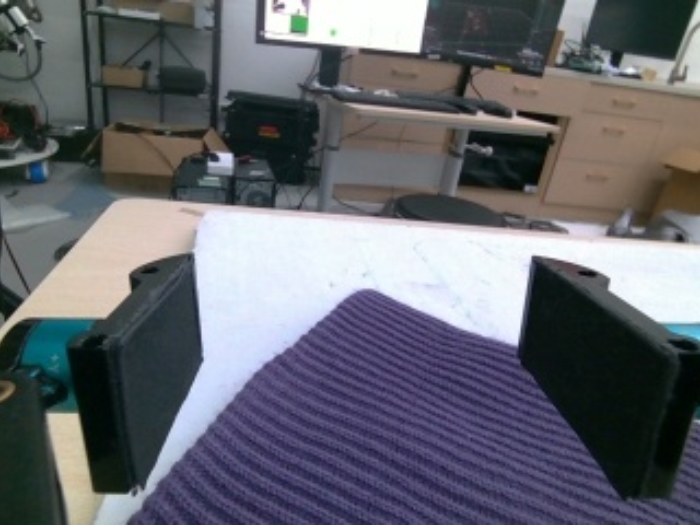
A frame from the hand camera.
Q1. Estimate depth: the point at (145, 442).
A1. Approximately 7.2 cm.

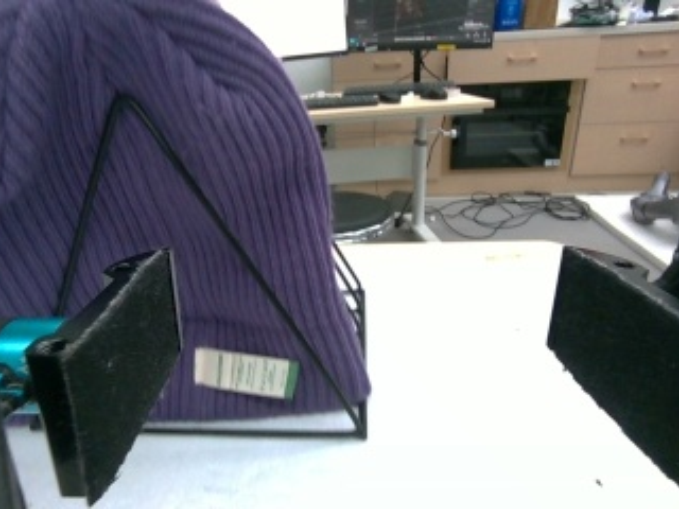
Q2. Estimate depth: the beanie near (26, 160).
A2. Approximately 17.0 cm.

